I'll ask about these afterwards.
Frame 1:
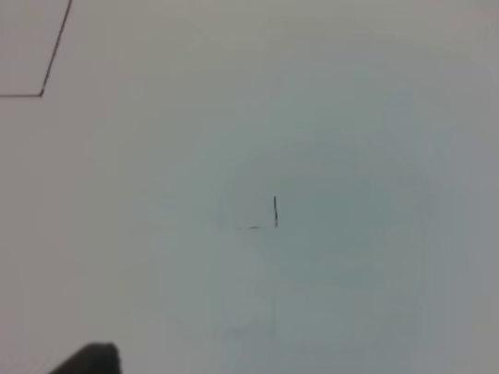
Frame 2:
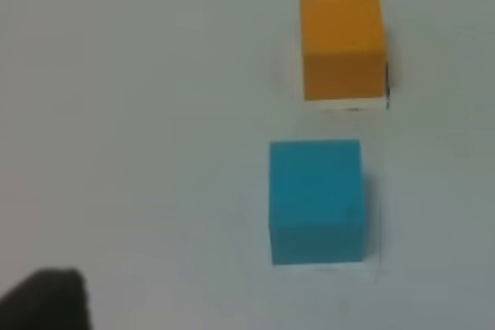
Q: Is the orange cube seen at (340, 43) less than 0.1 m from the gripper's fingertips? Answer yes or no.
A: No.
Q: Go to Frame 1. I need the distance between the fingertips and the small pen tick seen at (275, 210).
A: About 0.333 m straight-line.
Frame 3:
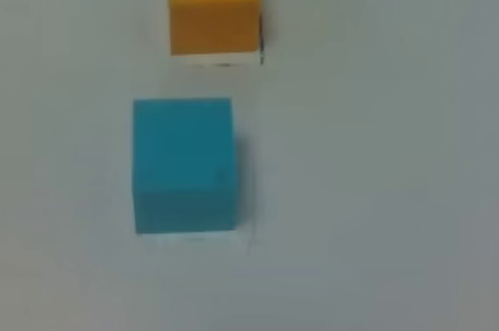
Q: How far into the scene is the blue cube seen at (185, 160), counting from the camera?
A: It's roughly 0.365 m from the lens.
